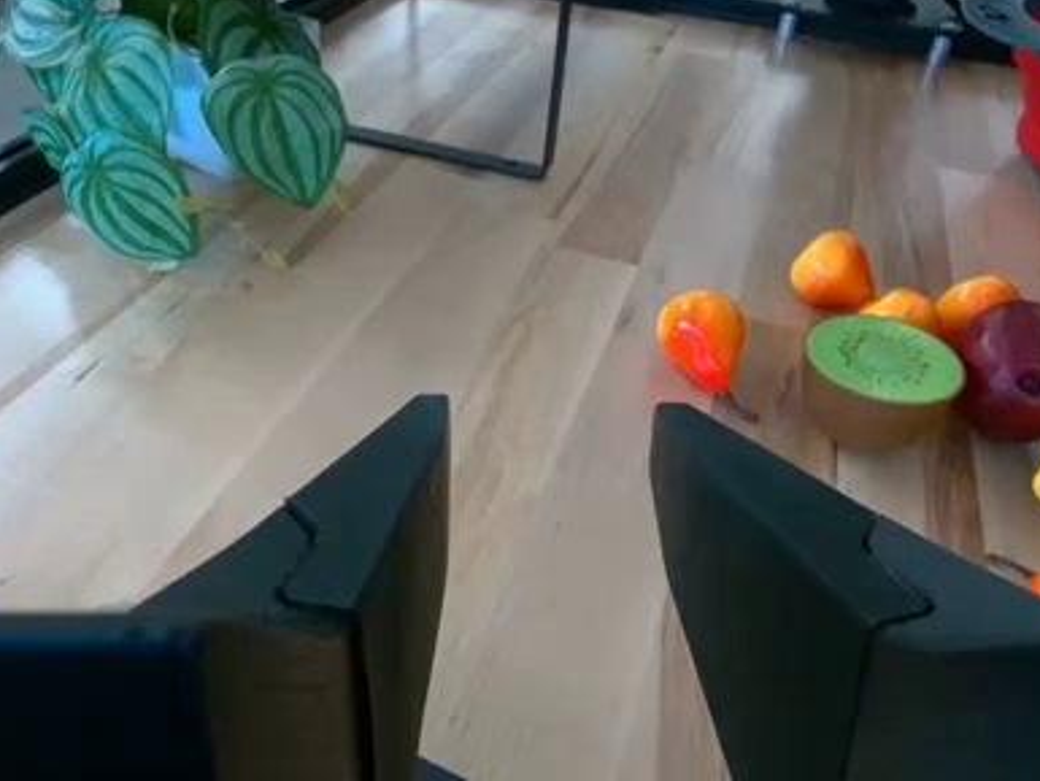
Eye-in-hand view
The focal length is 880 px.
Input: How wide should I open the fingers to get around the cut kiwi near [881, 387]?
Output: Approximately 4.9 cm
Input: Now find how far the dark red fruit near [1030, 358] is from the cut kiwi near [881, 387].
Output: Approximately 5.4 cm
